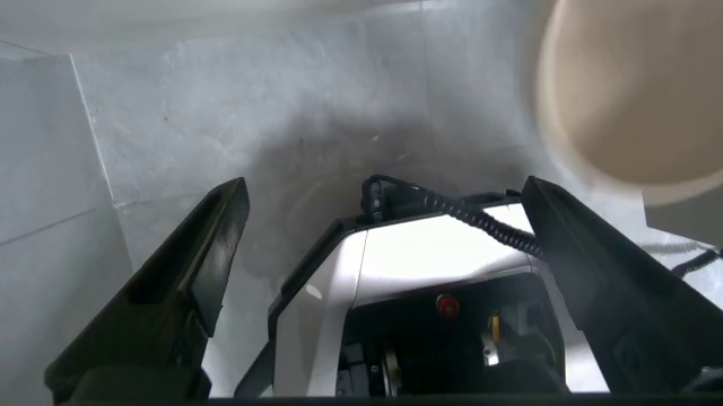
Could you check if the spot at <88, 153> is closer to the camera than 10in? no
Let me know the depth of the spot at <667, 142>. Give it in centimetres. around 55.4cm
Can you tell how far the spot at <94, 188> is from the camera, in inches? around 21.9in
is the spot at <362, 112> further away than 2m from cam no
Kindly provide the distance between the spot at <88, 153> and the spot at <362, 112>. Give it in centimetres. around 42.6cm
